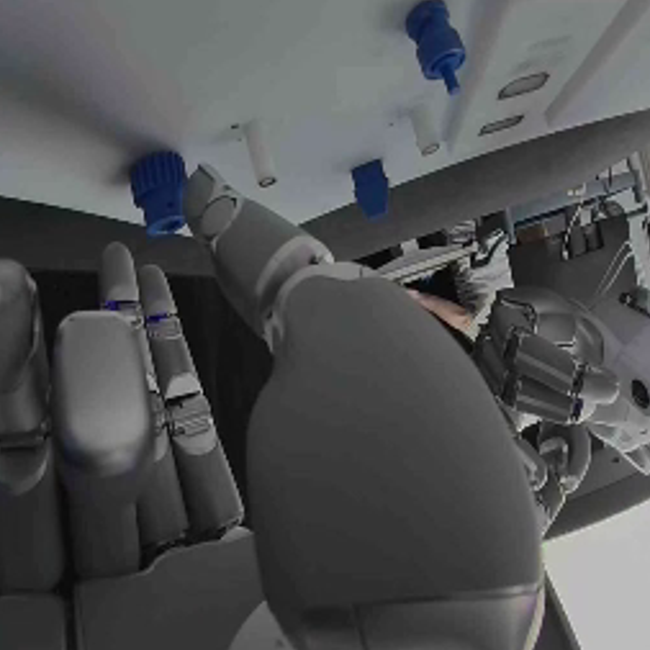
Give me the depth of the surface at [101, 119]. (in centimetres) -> 7.8
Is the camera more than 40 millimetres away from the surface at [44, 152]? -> yes
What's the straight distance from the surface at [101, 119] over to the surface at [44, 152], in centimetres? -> 2.1
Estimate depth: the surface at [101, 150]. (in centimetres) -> 9.1
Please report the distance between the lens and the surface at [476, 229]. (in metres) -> 1.558
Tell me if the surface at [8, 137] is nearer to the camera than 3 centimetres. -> no
